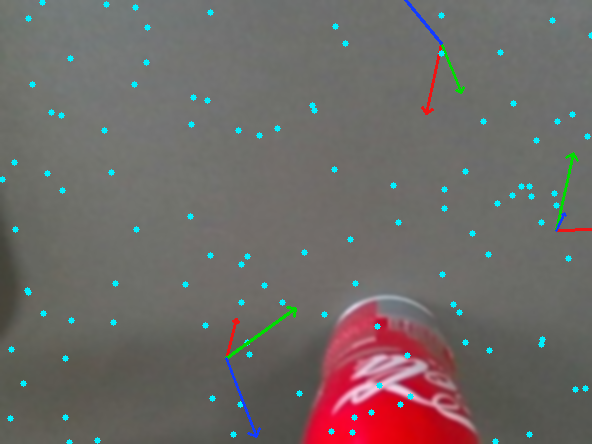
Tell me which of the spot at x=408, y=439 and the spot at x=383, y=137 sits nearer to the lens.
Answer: spot at x=408, y=439
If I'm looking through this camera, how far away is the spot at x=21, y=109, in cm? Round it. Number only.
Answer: 29
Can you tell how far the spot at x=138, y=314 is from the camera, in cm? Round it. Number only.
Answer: 29
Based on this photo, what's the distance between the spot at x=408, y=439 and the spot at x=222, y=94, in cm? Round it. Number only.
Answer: 17
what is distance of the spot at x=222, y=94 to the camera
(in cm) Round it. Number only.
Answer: 28
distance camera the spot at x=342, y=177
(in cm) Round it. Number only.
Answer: 28
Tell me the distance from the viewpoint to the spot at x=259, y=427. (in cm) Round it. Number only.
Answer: 29
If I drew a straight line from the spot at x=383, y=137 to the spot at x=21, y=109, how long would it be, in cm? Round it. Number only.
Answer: 15
